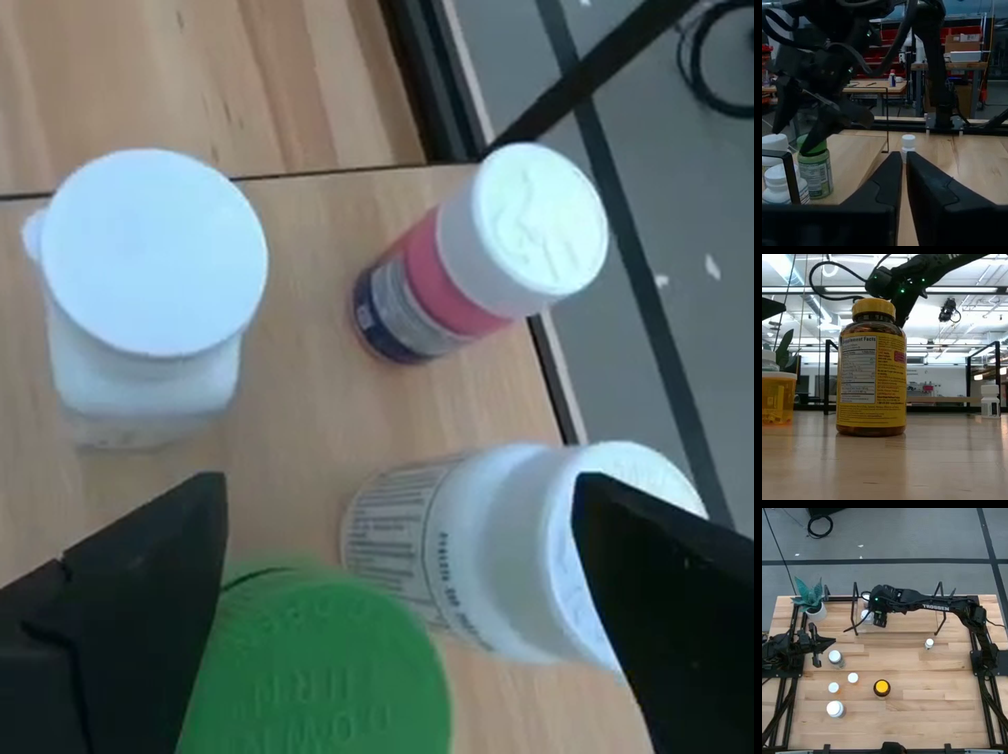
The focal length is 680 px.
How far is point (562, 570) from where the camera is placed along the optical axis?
4.91 inches

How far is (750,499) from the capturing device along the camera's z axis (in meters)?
1.48

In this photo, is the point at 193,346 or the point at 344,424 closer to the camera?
the point at 193,346

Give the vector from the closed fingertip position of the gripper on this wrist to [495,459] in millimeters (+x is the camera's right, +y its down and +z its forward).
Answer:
(21, -1, 43)

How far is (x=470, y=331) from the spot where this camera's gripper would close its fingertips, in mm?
87

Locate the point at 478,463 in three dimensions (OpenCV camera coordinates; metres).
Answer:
(0.023, 0.020, 0.156)

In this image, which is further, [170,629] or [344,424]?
[344,424]

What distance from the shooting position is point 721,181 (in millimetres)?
1670

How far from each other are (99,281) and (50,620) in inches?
2.64

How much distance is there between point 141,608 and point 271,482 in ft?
0.42

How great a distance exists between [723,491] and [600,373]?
0.38 m

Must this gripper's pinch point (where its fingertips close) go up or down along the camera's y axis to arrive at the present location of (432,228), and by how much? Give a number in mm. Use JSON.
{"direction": "up", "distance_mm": 56}

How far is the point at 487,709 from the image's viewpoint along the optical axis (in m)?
0.21

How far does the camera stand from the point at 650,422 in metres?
1.42

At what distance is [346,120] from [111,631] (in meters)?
0.26

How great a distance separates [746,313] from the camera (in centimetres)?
160.0

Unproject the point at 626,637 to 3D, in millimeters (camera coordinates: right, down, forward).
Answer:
(34, 35, 92)

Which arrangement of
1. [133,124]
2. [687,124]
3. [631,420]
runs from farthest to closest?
[687,124], [631,420], [133,124]

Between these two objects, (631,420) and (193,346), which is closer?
(193,346)

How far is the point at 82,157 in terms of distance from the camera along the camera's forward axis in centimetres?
24.2

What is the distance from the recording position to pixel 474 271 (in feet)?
0.53

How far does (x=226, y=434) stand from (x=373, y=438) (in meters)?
0.05

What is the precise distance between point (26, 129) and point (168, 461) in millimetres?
139

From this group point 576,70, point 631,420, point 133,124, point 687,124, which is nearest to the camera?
point 576,70

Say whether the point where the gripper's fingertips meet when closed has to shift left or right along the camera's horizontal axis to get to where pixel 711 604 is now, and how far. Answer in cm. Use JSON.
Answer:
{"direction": "right", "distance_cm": 3.1}

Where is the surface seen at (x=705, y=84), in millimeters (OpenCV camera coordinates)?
(820, -732, 1729)

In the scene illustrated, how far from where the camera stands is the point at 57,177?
237 mm
